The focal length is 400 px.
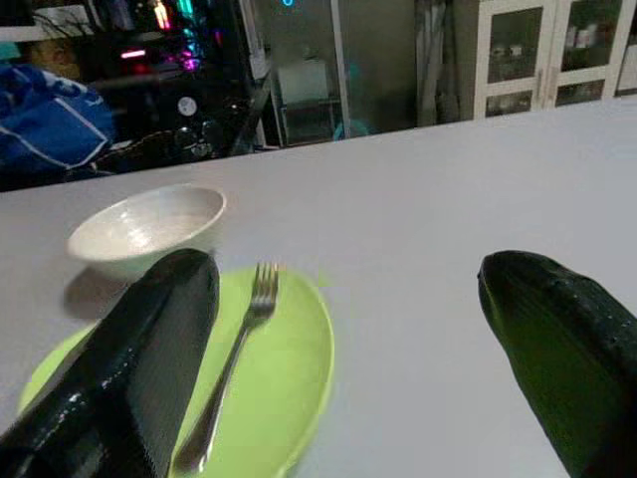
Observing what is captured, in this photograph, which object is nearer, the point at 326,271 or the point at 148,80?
the point at 326,271

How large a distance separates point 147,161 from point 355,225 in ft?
2.302

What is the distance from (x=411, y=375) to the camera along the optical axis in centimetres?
25.7

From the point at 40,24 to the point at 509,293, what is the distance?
1425 millimetres

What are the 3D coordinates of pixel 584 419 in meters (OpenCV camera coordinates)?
(0.045, 0.031, 0.068)

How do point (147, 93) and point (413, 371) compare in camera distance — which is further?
point (147, 93)

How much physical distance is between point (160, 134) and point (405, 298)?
0.883 meters

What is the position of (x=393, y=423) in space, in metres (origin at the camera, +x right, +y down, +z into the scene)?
(0.043, 0.108, 0.230)

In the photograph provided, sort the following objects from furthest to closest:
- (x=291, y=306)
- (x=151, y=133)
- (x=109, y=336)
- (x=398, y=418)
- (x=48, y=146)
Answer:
(x=151, y=133)
(x=48, y=146)
(x=291, y=306)
(x=398, y=418)
(x=109, y=336)

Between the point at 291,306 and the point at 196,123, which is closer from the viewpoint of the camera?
the point at 291,306

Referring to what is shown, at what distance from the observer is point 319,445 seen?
0.736 ft

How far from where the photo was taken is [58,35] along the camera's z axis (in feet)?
3.765

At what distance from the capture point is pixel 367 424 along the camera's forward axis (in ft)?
0.762

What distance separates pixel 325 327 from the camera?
0.290 m

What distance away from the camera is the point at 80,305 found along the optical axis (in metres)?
0.382

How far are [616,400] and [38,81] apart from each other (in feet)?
3.545

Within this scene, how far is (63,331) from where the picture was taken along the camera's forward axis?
0.352 metres

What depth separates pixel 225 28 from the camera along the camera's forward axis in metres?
1.132

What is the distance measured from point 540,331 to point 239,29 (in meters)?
1.254

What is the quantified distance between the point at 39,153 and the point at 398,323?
87.3 centimetres

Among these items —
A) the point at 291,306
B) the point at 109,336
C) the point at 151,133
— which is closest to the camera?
the point at 109,336

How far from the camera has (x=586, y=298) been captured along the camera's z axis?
0.071 metres

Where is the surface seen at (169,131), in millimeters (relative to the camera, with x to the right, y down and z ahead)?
(-381, -262, 1030)
